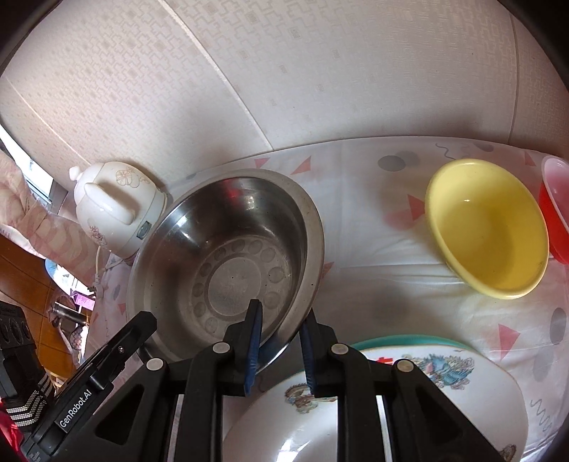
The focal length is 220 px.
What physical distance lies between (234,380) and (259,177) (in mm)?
142

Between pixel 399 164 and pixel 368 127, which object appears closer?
pixel 399 164

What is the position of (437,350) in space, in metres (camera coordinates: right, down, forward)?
(0.079, 0.052, 0.079)

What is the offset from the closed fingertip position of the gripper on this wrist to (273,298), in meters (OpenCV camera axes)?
(-0.007, 0.003, 0.036)

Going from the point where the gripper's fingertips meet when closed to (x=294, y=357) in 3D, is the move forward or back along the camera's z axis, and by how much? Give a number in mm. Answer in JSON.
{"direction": "forward", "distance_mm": 22}

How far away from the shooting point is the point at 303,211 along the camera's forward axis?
132 millimetres

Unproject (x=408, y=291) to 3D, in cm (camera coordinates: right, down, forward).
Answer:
(9.4, 3.2, 13.9)

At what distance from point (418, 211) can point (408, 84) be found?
0.514 ft

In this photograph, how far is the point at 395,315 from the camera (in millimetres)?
135

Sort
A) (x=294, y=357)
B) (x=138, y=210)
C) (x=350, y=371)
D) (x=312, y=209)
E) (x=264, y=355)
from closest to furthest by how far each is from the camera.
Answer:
(x=350, y=371), (x=264, y=355), (x=312, y=209), (x=294, y=357), (x=138, y=210)

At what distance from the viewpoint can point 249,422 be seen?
99mm

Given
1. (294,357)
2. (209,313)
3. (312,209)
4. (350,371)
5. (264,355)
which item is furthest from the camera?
(209,313)

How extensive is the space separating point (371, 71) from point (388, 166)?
0.372 ft

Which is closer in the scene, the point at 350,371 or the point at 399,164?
the point at 350,371

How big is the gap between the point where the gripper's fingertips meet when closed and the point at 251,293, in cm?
5.2

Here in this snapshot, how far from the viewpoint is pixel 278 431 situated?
9.8 centimetres

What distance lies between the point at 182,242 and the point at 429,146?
289mm

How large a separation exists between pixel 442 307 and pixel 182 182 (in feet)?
1.37

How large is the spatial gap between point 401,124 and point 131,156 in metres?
0.45

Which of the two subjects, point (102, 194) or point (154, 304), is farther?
point (102, 194)

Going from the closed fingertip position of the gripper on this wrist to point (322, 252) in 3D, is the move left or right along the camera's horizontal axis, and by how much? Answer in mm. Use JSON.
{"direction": "right", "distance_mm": 21}

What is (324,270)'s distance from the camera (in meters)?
0.18

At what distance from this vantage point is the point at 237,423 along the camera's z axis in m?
0.10

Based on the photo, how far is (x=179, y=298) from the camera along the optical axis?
18.4 centimetres

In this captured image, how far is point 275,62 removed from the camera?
0.579 ft

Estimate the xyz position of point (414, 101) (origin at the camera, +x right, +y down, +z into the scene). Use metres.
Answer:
(0.160, -0.175, 0.181)

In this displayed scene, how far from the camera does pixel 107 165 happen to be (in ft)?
0.81
